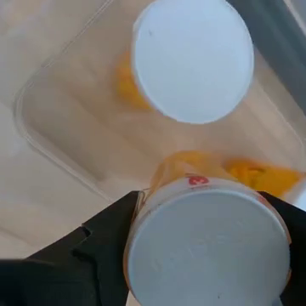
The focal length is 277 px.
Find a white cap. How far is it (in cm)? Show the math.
Position in the image: (206, 246)
Opposite edges: (128, 247), (288, 247)
Size in pixels = 288 − 128 = 160 px
True size ≈ 4.3 cm
Distance = focal length × true size / size in pixels = 277 × 4.3 / 160 = 7.4 cm
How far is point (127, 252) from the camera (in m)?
0.072
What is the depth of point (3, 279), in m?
0.036
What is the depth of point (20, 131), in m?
0.152
